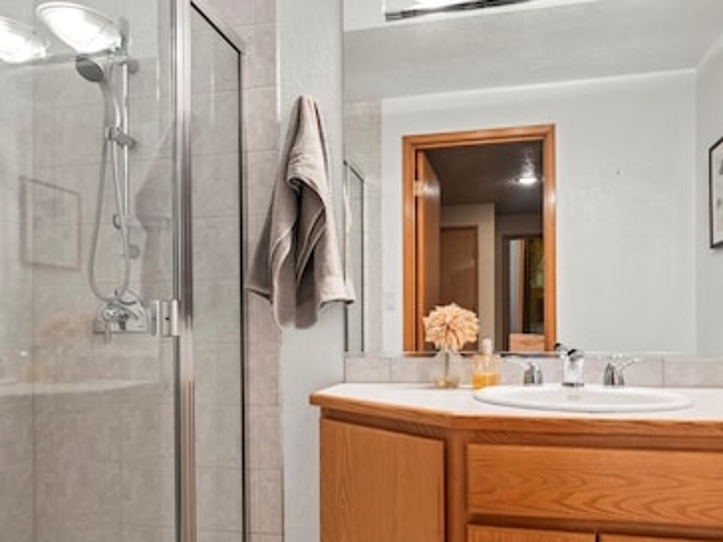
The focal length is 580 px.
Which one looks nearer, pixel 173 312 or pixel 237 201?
pixel 173 312

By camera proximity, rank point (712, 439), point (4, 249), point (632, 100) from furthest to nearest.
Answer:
point (632, 100) → point (4, 249) → point (712, 439)

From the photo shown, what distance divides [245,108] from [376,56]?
1.46 feet

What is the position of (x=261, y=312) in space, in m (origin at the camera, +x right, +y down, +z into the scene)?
(-0.31, 0.14, 1.84)

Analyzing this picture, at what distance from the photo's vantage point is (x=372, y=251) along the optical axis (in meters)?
1.77

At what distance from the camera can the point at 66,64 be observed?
4.58 ft

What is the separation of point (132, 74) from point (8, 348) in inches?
28.1

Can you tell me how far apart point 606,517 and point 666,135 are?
41.4 inches

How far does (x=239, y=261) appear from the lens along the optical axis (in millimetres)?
1836

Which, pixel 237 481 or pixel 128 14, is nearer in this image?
pixel 128 14

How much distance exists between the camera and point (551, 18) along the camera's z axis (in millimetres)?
1649

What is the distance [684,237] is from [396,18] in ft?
3.46

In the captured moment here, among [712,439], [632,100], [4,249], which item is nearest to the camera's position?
[712,439]

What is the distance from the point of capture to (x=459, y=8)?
67.3 inches

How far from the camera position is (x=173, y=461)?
1573 millimetres

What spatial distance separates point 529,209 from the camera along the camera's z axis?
1635 millimetres

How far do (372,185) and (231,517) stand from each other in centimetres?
110

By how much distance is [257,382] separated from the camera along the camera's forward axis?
6.00 ft

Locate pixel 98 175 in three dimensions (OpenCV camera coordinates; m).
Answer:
(-0.62, -0.22, 1.42)

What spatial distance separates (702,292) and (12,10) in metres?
1.81

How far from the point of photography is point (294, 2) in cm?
186

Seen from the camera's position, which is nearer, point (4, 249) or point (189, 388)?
point (4, 249)

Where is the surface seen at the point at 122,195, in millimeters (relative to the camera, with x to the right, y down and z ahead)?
(-576, -180, 1446)
